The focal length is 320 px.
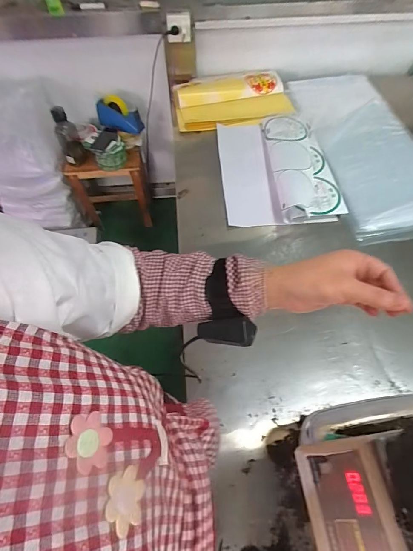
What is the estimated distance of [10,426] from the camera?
19.9 cm

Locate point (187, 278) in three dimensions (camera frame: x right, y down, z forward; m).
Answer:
(-0.024, 0.003, 0.398)

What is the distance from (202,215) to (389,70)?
117.7cm

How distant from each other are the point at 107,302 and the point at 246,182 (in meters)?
0.87

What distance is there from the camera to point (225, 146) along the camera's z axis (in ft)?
3.81

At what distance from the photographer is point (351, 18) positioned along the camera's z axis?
133.4cm

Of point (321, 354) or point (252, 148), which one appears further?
point (252, 148)

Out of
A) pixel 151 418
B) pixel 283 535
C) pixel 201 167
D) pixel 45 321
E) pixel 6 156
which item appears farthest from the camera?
pixel 6 156

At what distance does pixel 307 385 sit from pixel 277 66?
1.44 m

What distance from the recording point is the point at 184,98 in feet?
4.37

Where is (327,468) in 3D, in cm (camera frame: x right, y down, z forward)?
(18.4, 29.4, 48.6)

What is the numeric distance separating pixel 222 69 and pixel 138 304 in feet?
4.56

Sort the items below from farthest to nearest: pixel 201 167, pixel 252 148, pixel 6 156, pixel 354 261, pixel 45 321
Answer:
pixel 6 156, pixel 201 167, pixel 252 148, pixel 354 261, pixel 45 321

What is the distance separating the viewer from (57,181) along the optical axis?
152.8 centimetres

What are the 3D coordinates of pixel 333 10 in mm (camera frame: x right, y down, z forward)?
(522, -1089, 1308)

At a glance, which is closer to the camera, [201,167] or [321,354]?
[321,354]

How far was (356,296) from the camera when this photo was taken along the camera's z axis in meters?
0.33

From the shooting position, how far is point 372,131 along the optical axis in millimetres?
1231

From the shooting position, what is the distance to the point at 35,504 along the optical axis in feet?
0.64

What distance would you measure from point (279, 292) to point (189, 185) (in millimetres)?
978

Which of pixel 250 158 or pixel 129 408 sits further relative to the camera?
pixel 250 158

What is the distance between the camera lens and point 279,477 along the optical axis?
65.4 cm

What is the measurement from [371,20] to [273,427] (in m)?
1.65
